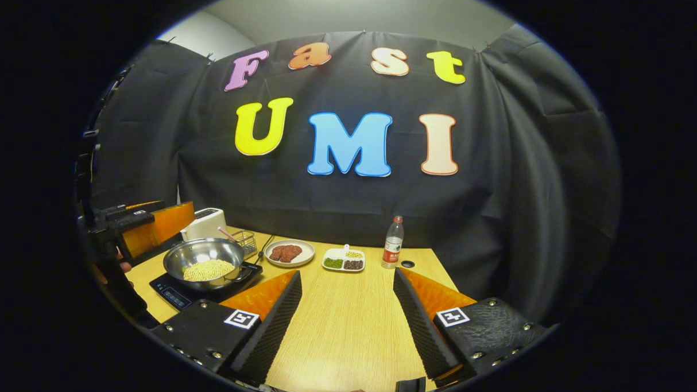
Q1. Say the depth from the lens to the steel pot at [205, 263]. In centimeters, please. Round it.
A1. 42

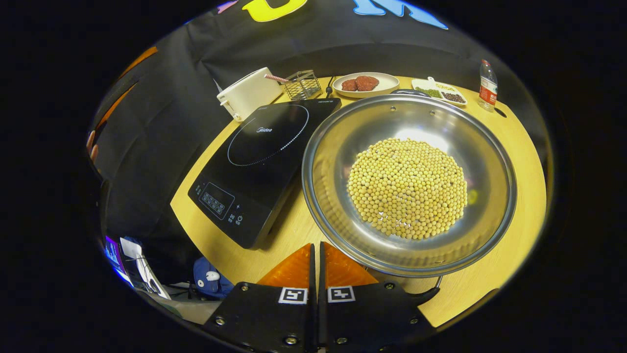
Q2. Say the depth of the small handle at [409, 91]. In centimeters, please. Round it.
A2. 20

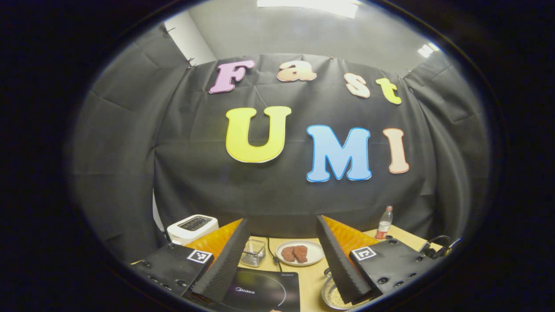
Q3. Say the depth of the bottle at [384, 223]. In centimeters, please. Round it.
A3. 44

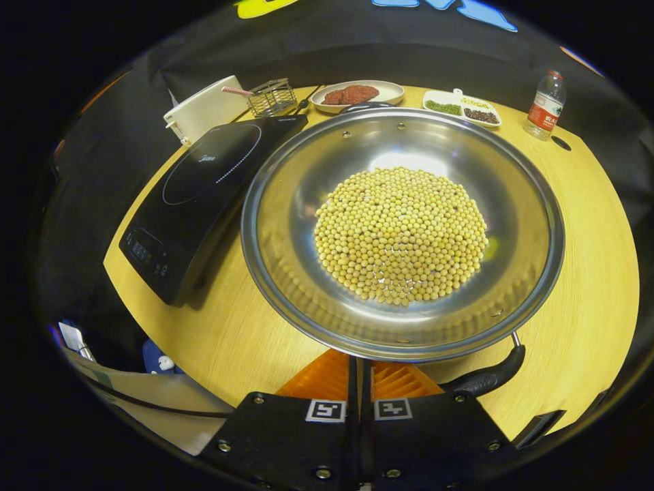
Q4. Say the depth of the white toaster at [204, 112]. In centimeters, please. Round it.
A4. 39

